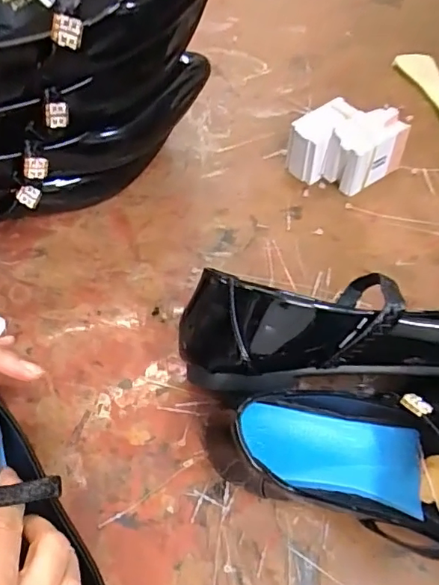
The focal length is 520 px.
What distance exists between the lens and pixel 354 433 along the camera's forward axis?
31.0cm

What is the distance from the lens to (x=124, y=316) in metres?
0.355

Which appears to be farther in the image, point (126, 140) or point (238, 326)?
point (126, 140)

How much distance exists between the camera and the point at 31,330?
1.138 ft

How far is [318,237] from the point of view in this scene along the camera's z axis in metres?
0.407

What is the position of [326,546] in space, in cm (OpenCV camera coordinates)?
(6.1, 14.5, 28.4)

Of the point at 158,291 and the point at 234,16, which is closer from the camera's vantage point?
the point at 158,291

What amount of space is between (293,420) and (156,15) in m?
0.250

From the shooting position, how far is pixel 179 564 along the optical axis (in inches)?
10.65

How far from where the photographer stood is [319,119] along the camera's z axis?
1.365 feet

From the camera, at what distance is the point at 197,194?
0.424m

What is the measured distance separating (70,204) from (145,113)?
0.087m

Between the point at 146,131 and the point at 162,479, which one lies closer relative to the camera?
the point at 162,479

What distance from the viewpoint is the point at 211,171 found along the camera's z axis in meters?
0.440

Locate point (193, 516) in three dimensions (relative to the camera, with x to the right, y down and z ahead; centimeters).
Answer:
(-1.5, 13.1, 28.5)

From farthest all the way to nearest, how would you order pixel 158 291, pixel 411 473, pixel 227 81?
1. pixel 227 81
2. pixel 158 291
3. pixel 411 473

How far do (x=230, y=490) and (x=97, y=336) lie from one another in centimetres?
13.6

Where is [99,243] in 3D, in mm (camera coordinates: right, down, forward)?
(-91, -36, 390)

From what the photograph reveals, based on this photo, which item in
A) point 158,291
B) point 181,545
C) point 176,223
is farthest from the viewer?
point 176,223

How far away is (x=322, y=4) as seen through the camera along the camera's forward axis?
0.565 m

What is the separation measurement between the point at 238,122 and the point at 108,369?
0.831 feet

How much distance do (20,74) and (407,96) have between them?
33.7 centimetres

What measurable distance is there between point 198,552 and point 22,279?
0.223 m
